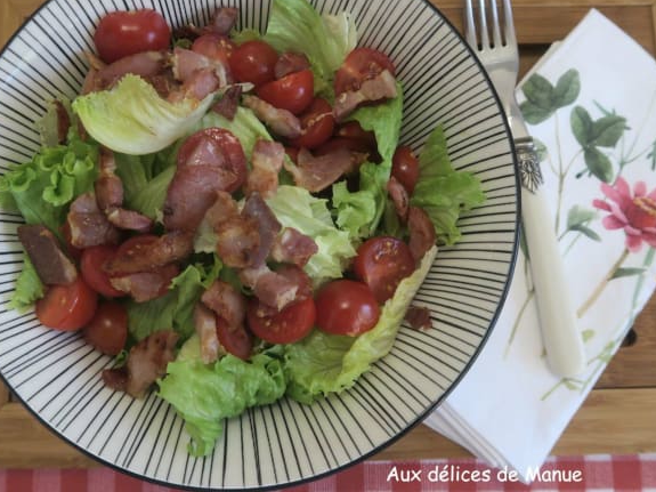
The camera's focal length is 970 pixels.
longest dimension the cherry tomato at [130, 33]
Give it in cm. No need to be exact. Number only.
3

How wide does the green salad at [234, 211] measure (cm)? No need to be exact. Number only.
20

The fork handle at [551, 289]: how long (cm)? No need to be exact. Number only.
9

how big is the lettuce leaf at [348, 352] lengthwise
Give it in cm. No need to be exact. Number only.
9

